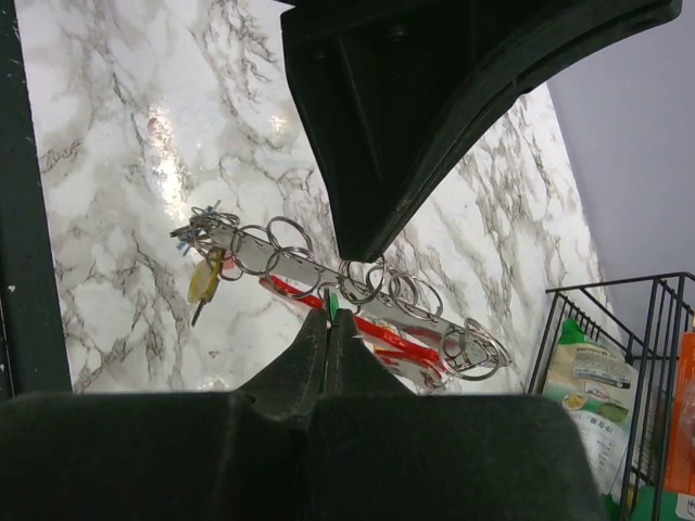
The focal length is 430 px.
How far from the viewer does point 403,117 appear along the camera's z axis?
0.130 m

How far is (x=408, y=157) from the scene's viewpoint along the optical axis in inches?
5.23

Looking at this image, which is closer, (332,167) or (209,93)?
(332,167)

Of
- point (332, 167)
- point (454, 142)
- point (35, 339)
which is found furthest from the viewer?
point (35, 339)

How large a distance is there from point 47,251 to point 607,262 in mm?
726

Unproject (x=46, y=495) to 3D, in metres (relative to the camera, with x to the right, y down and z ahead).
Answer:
(-0.021, 0.016, 0.029)

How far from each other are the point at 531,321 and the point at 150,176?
0.489 m

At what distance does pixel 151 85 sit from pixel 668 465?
2.020 feet

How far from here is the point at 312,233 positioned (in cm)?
44.7

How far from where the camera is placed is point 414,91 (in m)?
0.125

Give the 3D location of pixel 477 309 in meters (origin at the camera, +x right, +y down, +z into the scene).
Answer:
(0.158, 0.059, 0.530)

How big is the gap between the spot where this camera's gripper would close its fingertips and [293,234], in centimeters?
29.6

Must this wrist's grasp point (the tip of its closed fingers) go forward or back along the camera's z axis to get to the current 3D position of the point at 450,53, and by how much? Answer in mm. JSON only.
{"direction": "back", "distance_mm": 37}

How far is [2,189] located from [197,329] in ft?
0.612

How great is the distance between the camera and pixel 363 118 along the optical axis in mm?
134

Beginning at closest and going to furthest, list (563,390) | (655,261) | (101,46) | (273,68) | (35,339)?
(35,339)
(101,46)
(273,68)
(563,390)
(655,261)

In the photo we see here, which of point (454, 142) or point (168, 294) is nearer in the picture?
point (454, 142)

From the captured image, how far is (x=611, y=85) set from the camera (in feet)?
2.040

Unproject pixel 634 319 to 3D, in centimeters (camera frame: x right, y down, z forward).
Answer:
(42.8, 8.6, 63.5)

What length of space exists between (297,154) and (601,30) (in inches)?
14.92

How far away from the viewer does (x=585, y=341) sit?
0.524 metres

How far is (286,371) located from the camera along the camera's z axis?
9.0cm

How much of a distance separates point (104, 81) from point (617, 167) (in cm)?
67.2

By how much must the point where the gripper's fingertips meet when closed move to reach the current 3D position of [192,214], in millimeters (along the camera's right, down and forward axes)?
(-139, -64, 241)

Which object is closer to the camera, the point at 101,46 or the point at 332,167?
the point at 332,167

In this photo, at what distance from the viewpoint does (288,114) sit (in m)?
0.462

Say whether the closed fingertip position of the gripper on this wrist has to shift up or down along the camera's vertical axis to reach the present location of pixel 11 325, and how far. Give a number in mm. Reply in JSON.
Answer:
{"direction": "down", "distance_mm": 28}
